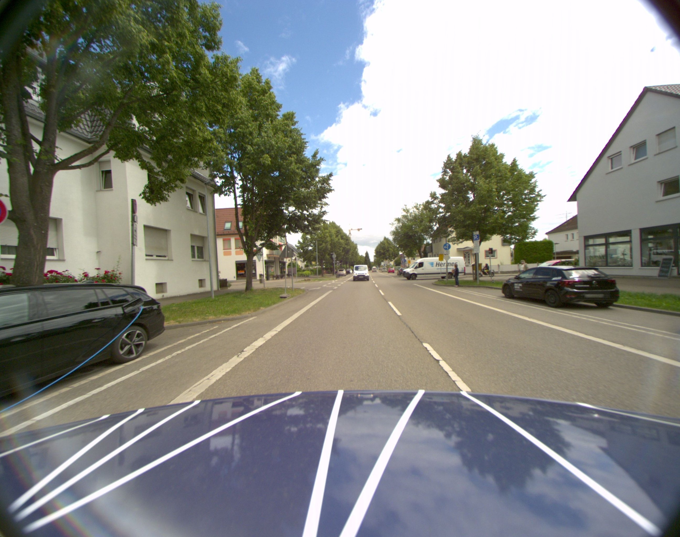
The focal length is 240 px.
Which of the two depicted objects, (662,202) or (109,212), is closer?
(109,212)

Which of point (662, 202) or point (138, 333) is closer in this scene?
point (138, 333)

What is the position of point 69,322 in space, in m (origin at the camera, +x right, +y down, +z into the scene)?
(-4.43, 0.83, 3.89)

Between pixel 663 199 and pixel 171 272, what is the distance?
1123 inches

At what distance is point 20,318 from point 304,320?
5725 millimetres

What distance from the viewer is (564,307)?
25.9ft

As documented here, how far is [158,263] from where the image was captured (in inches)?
494

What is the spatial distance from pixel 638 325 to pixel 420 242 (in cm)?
3163

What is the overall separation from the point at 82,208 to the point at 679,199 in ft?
98.6

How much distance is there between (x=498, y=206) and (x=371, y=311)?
1482 cm

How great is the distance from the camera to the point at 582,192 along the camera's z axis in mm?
18825

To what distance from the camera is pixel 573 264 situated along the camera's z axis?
22218 mm

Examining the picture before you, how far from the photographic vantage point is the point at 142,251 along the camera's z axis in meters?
11.7

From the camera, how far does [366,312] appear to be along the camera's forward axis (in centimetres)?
912

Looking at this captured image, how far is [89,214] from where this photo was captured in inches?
431

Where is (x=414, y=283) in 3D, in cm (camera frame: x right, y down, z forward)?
(727, 118, 2363)

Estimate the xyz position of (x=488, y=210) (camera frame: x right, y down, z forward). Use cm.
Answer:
(1182, -489, 1923)

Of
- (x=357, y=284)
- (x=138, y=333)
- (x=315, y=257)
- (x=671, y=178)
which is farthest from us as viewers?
(x=315, y=257)

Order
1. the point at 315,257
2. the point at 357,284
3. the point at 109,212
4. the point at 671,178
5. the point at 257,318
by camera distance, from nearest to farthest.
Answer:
the point at 257,318 < the point at 109,212 < the point at 671,178 < the point at 357,284 < the point at 315,257

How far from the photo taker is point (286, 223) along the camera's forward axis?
15.8 metres

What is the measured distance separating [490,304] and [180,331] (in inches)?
445

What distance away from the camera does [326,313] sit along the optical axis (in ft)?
30.1

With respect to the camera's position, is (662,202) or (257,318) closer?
(257,318)
